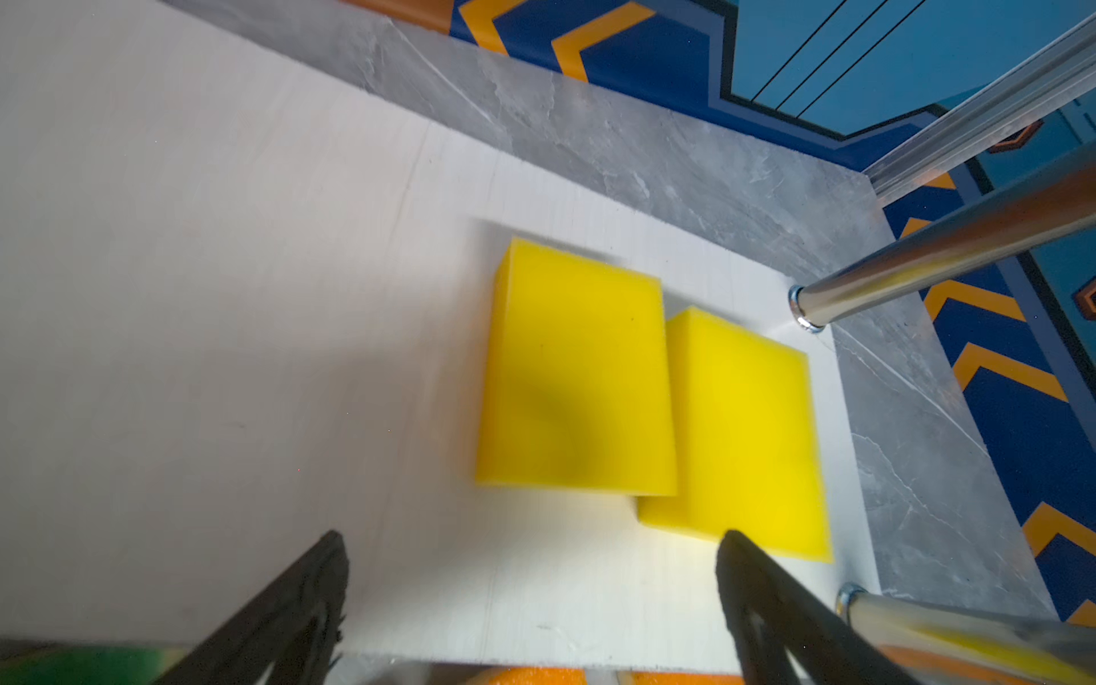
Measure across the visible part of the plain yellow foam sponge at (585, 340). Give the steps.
Real size ≈ 8.3 cm
Opposite edges: (576, 487), (591, 260)
Apparent size = √((591 − 576)² + (487 − 260)²) = 227 px
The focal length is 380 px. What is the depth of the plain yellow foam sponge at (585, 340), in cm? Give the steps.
Depth = focal length × real size ÷ apparent size = 380 × 8.3 ÷ 227 = 13.9 cm
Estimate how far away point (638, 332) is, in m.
0.157
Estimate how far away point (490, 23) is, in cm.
32.5
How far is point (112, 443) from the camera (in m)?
0.108
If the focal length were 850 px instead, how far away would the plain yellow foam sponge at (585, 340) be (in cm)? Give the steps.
Depth = focal length × real size ÷ apparent size = 850 × 8.3 ÷ 227 = 31.1 cm
